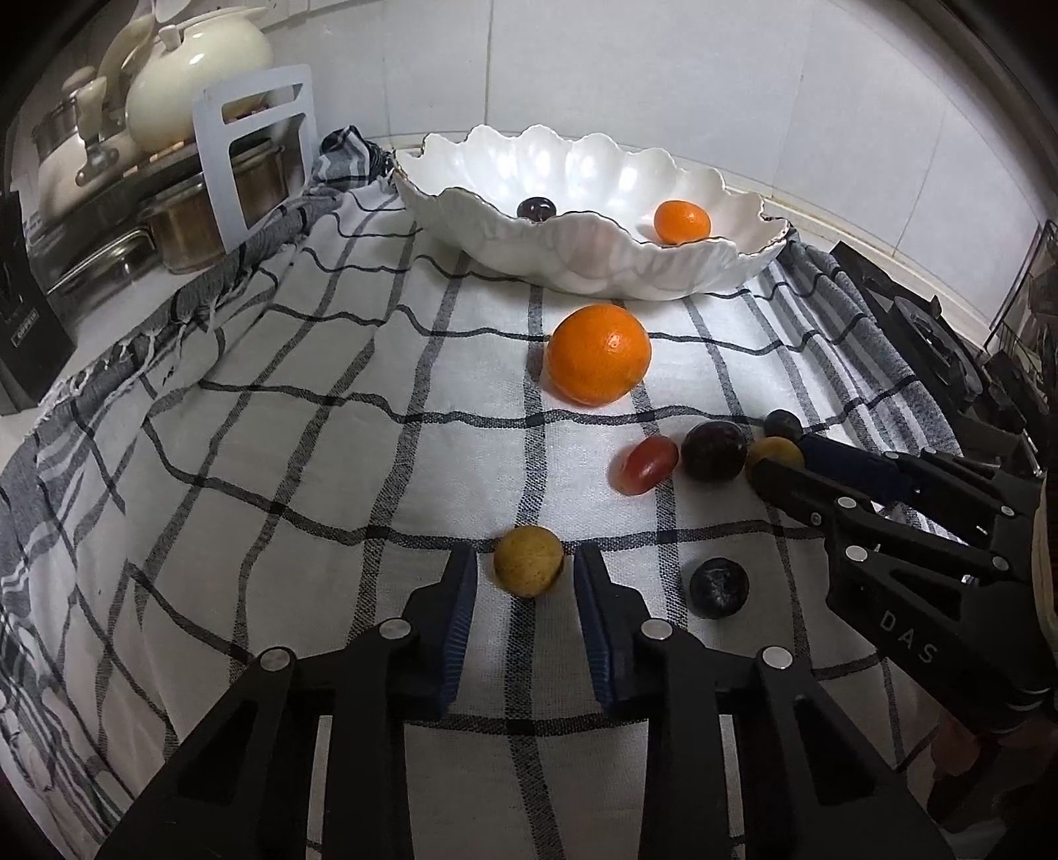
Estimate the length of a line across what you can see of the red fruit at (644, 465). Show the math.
Physical size ≈ 1.8 cm
Edges: (630, 446), (658, 484)
Apparent size = sqrt((658 - 630)^2 + (484 - 446)^2) = 47 px
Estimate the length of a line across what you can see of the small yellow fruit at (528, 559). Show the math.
Physical size ≈ 2.4 cm
Edges: (525, 599), (531, 524)
Apparent size = sqrt((531 - 525)^2 + (599 - 524)^2) = 75 px
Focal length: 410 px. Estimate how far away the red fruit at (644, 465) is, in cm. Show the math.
Distance = focal length * physical size / apparent size = 410 * 1.8 / 47 = 15.7 cm
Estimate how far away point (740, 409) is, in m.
0.187
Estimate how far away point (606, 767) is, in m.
0.094
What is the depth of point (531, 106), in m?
0.306
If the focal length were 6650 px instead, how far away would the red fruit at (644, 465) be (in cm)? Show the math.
Distance = focal length * physical size / apparent size = 6650 * 1.8 / 47 = 254.7 cm
